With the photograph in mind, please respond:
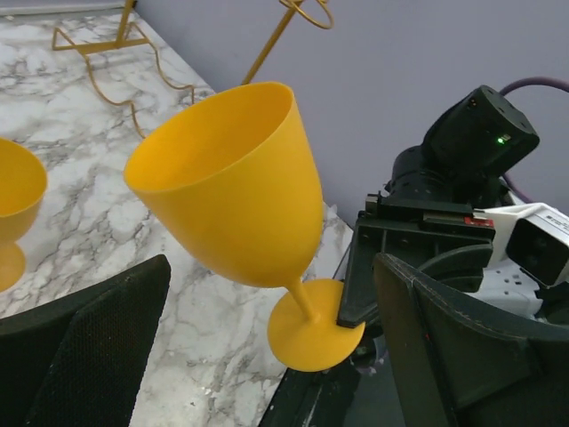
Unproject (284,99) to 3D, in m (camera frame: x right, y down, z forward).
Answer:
(-0.001, -0.056, 0.164)

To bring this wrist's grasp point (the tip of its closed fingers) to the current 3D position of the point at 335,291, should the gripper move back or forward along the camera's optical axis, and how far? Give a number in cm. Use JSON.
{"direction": "forward", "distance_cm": 11.1}

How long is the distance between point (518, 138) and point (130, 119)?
0.574 m

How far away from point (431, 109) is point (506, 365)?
27.50 inches

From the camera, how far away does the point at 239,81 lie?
2.647ft

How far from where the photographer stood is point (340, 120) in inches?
29.87

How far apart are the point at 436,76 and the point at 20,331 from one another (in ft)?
2.357

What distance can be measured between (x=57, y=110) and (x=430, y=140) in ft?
1.756

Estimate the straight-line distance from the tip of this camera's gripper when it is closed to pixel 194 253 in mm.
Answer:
40

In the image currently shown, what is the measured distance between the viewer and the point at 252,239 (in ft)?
0.487

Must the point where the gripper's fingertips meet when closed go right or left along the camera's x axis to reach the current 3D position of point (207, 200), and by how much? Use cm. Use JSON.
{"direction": "left", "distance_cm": 2.3}

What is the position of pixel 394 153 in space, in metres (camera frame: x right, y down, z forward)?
(0.228, -0.139, 0.746)

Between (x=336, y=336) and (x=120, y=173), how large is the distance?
44.7 cm

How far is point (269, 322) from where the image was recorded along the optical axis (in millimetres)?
268

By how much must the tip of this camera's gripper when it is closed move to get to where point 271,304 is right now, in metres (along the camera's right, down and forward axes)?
(-0.020, 0.125, 0.431)

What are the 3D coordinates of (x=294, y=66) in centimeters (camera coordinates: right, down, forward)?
(1.5, -32.2, 73.8)

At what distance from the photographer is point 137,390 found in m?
0.117

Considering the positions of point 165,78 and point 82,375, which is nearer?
point 82,375

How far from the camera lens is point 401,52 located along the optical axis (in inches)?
25.34

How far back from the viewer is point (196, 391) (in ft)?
1.446

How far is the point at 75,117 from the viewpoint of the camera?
21.28 inches

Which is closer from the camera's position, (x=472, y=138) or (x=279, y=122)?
(x=279, y=122)

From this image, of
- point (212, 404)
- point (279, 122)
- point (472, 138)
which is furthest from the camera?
point (212, 404)

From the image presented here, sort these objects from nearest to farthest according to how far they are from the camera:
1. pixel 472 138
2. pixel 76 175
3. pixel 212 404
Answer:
pixel 472 138, pixel 212 404, pixel 76 175

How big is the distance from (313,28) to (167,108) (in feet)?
1.072

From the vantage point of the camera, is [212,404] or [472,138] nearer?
[472,138]

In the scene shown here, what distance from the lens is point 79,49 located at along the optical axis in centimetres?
60.5
